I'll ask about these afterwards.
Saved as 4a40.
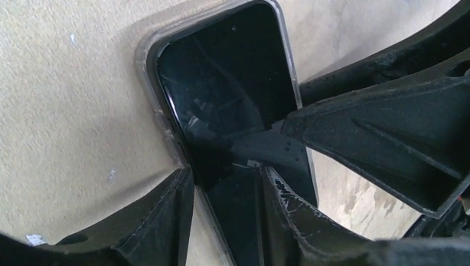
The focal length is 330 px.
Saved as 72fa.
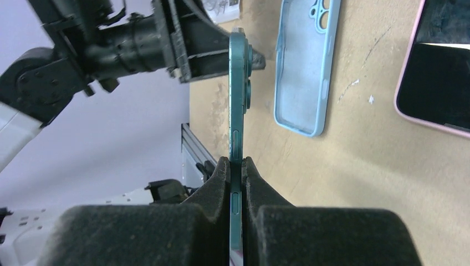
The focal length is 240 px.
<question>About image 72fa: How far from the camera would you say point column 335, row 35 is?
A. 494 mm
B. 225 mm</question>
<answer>B</answer>
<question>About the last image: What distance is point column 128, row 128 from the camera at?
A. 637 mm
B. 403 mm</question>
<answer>A</answer>
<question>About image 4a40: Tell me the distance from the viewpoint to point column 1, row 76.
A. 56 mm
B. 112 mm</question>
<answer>B</answer>
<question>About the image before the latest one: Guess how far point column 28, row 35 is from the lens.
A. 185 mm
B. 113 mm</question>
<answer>B</answer>
